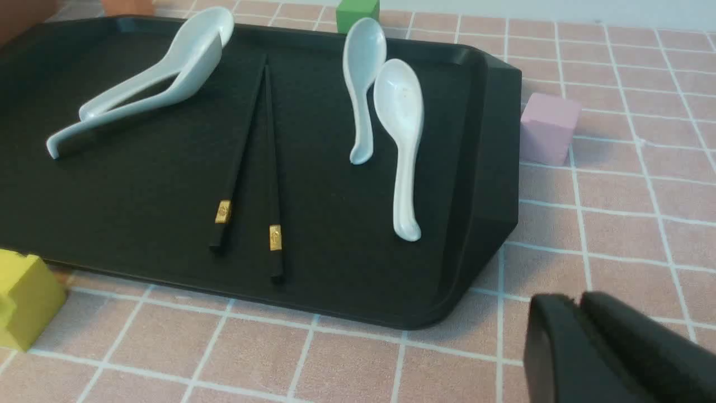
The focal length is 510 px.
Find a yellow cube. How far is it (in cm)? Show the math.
Position in the image: (33, 295)
Endpoints: (33, 255), (33, 342)
Size in the image = 342 − 255 = 87 px
Real size ≈ 4.7 cm
Depth = focal length × real size ÷ size in the image = 510 × 4.7 ÷ 87 = 27.6 cm
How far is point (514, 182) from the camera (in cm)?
30.0
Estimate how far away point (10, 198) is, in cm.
34.1
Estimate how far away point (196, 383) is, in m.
0.250
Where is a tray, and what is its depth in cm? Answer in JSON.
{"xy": [108, 209], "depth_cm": 33.4}
